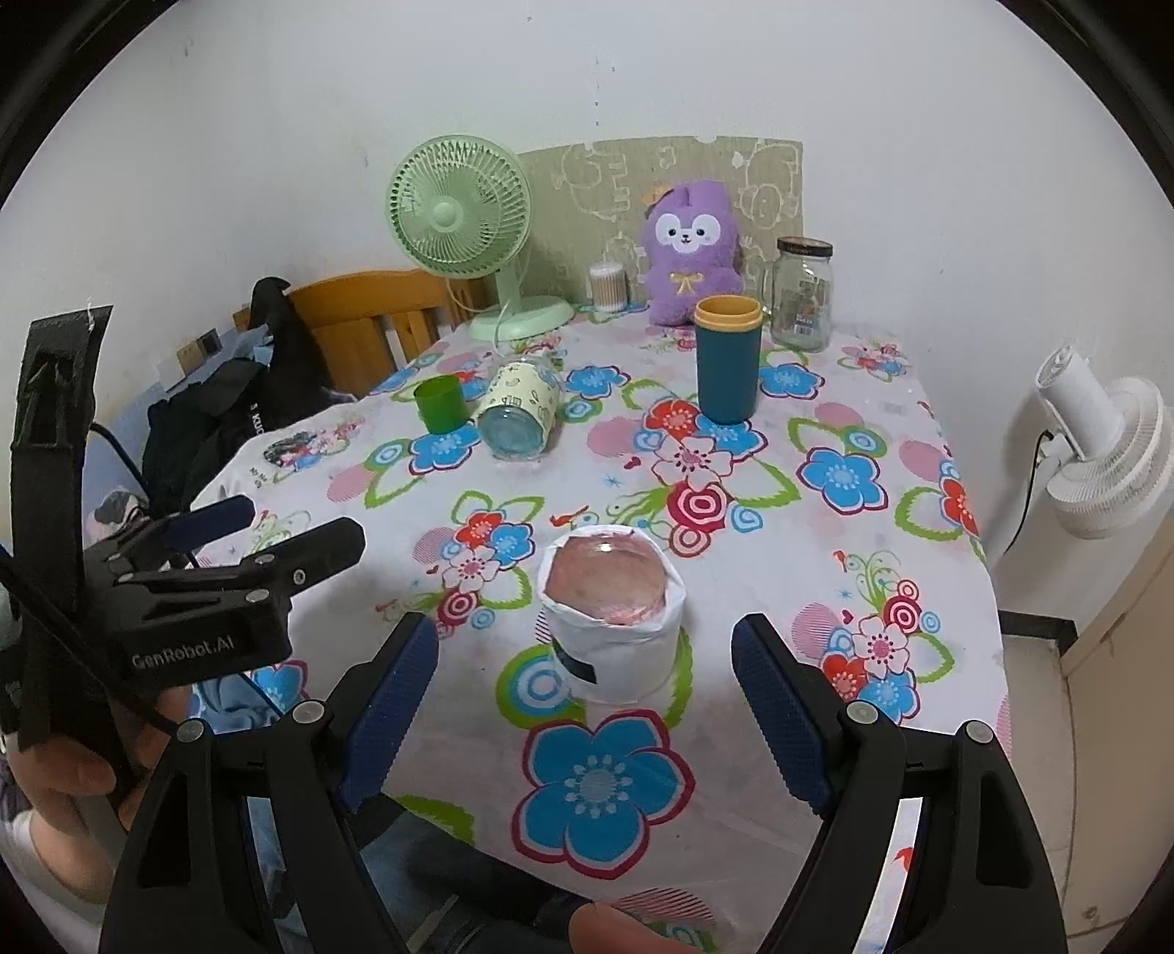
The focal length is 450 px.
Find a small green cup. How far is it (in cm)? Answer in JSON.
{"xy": [442, 409], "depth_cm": 44.2}
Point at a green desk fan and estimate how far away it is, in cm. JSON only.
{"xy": [458, 197], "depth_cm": 46.8}
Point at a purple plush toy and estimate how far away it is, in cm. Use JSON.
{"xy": [690, 230], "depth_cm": 52.5}
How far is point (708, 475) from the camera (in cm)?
34.9
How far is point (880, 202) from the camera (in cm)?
43.8
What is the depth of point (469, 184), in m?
0.458
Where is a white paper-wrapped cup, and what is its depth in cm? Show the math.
Location: (609, 664)
Endpoints: (549, 627), (684, 599)
Size in the image = √((684 − 549)² + (627 − 599)²) = 138 px
Physical size ≈ 6.1 cm
Distance = focal length × physical size / size in the image = 450 × 6.1 / 138 = 19.9 cm
